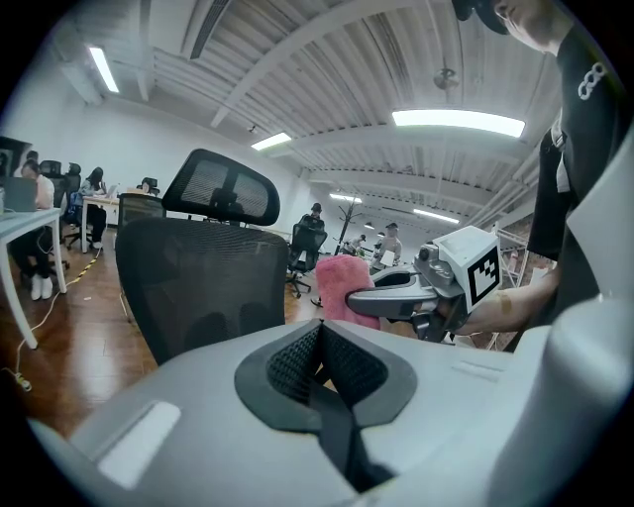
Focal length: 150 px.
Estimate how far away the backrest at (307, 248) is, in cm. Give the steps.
True size ≈ 62.3 cm
Endpoints: (304, 271), (310, 227)
Size in the image = √((310 - 304)² + (271 - 227)²) = 44 px
Distance from the camera = focal length × true size / size in the image = 150 × 62.3 / 44 = 212.4 cm
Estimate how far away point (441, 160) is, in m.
1.945
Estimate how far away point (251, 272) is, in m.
0.414
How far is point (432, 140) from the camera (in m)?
1.303
